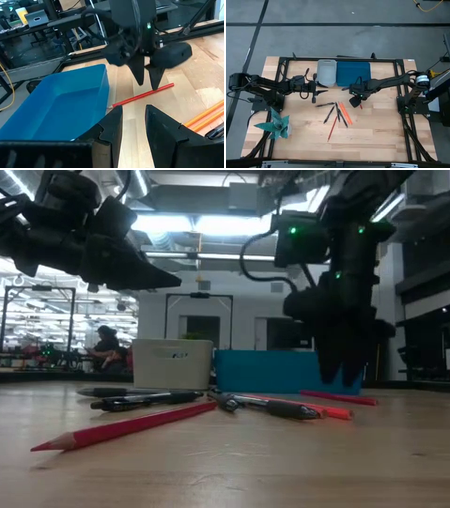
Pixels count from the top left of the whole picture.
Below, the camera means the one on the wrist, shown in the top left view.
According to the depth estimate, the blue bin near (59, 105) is 42.5cm from the camera.
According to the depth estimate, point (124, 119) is 31.4cm from the camera.
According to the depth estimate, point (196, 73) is 37.8cm from the camera.
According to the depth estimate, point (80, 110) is 38.2cm from the camera.
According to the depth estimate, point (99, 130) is 6.7cm from the camera.
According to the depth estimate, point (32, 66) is 343.0cm from the camera.
